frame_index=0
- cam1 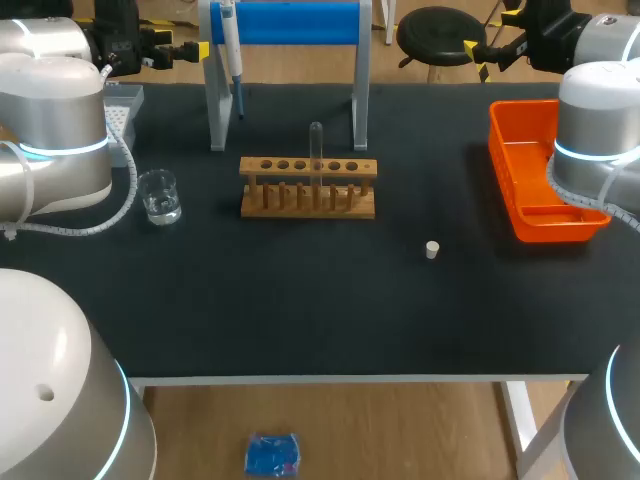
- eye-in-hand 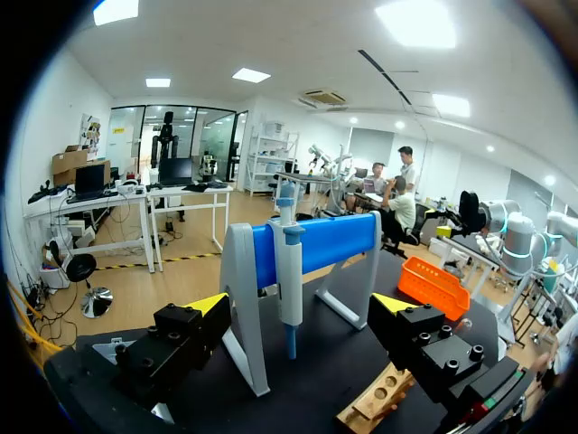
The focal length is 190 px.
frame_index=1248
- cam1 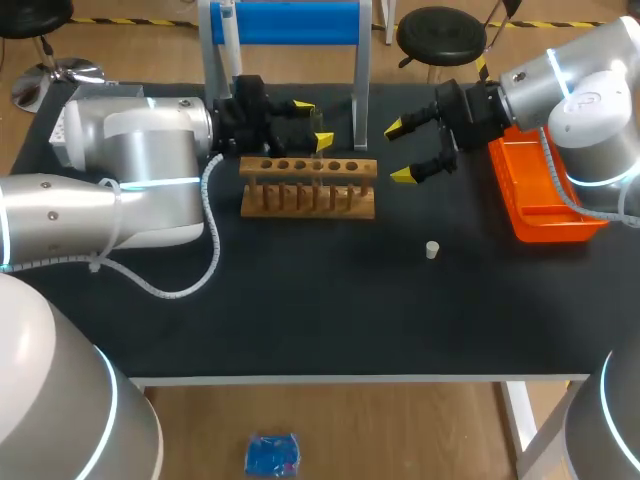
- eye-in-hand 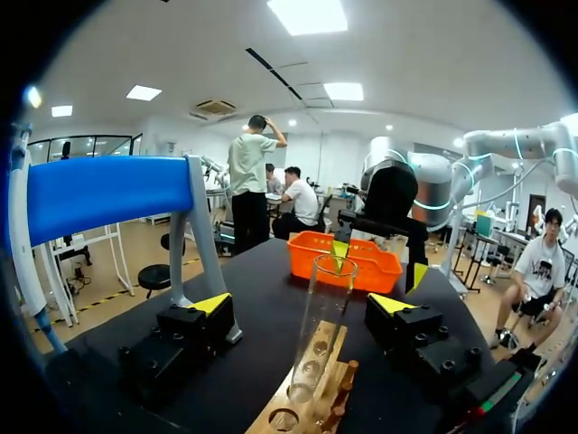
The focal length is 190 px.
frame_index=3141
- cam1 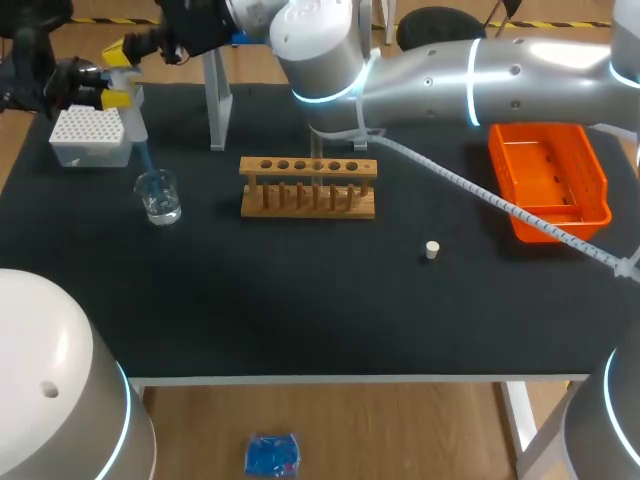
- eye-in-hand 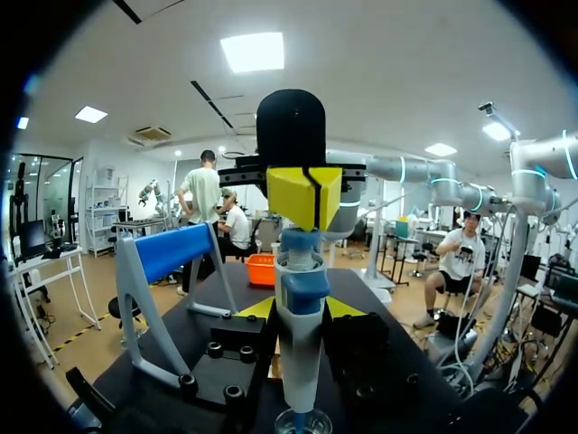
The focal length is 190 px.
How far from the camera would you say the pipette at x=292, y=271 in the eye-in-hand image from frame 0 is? About 0.19 metres
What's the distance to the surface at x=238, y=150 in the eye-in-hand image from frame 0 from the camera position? About 5.29 metres
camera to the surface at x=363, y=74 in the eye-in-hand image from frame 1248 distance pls About 1.93 metres
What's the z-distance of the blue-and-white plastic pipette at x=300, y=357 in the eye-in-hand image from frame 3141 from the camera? About 0.09 metres
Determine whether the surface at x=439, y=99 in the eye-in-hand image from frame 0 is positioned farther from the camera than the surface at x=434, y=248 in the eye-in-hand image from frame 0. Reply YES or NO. NO
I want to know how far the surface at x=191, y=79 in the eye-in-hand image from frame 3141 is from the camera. About 1.55 metres
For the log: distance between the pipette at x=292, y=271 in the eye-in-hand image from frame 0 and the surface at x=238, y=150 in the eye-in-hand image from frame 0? About 5.89 metres
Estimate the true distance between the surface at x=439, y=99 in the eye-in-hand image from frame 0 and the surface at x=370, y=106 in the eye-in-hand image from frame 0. About 1.84 metres
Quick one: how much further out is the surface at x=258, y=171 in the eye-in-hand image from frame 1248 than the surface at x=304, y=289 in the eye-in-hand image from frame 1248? About 1.30 metres
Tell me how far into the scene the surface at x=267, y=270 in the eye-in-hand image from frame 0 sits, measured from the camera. About 0.21 metres
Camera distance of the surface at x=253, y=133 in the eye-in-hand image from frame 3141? About 3.75 metres
